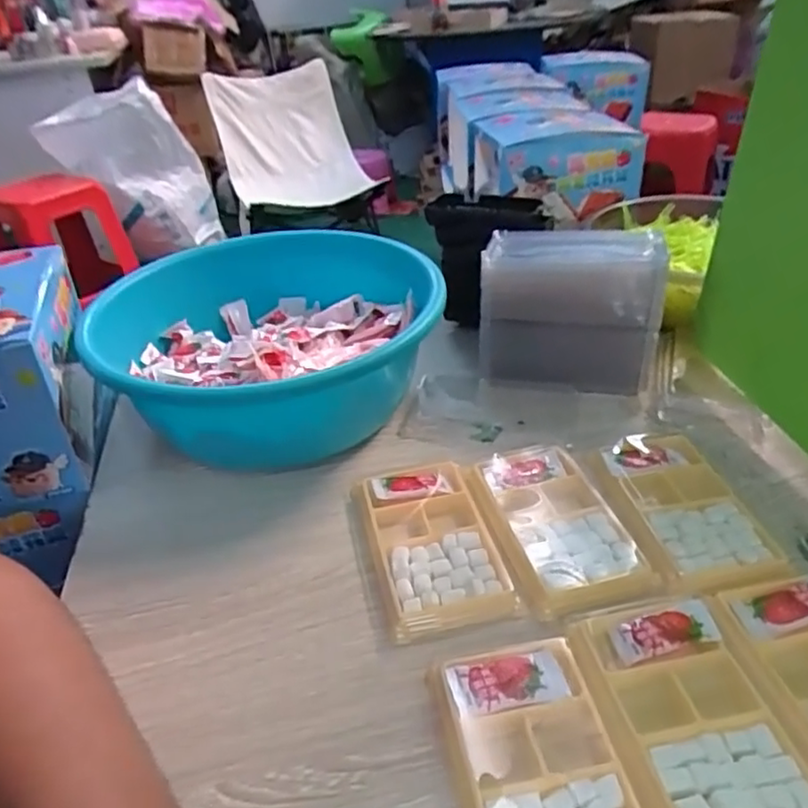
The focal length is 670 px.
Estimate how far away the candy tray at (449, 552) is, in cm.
43.8
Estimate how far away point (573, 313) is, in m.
0.540
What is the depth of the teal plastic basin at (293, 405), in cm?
56.1
